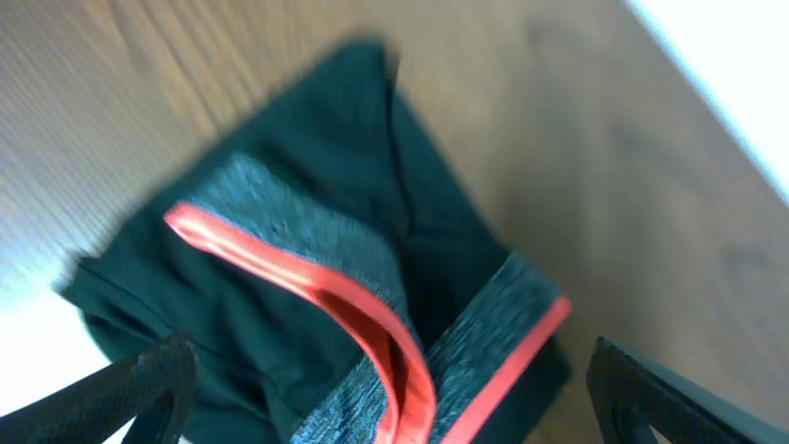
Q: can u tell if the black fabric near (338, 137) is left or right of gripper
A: left
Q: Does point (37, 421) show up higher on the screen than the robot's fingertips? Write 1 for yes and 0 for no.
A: 0
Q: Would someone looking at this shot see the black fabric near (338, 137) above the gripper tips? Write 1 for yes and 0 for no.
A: 1
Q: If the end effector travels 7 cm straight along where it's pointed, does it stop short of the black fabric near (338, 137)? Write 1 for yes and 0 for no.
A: 1
